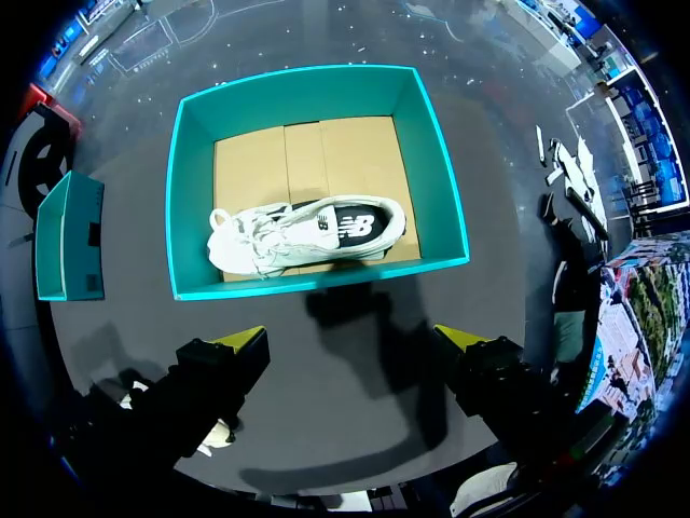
Width of the white sneaker @ (x=266, y=240) please.
[A] 4.2 cm
[B] 7.3 cm
-> B
Depth of the white sneaker @ (x=266, y=240) from the viewer?
[A] 59.2 cm
[B] 27.7 cm
-> B
At what distance from the camera does the teal shoebox @ (x=295, y=96) appear?
[A] 30.1 cm
[B] 63.8 cm
-> A
